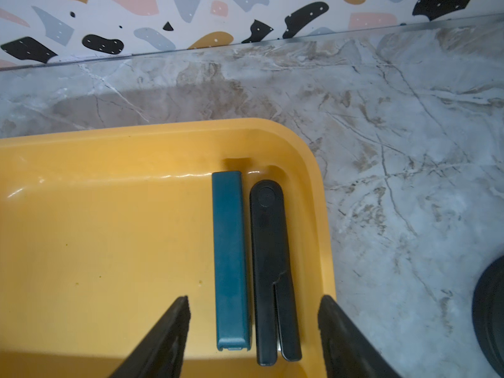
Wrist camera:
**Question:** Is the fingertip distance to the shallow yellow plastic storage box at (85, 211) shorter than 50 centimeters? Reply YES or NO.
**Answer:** YES

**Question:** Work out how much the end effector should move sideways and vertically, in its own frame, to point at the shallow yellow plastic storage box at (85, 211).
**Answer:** 18.5 centimeters left / 3.6 centimeters down

